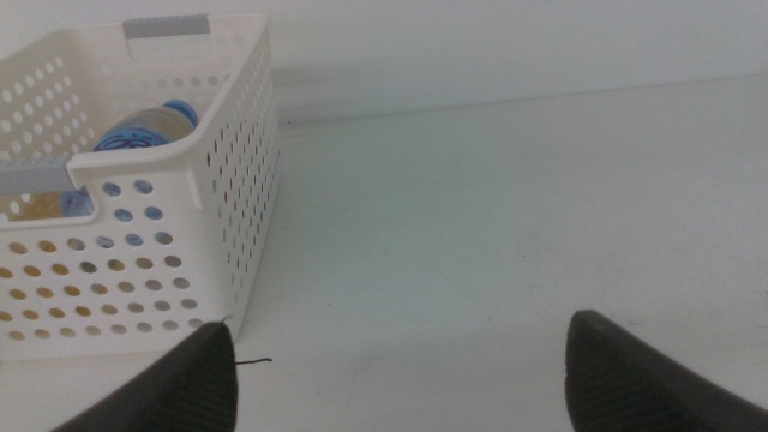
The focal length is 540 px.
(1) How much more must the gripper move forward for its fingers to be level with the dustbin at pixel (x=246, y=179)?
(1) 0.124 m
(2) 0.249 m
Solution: 2
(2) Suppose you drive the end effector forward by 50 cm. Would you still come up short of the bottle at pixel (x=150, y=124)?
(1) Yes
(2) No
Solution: 2
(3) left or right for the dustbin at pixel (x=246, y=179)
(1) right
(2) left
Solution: 2
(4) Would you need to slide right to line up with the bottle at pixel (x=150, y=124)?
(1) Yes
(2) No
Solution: 2
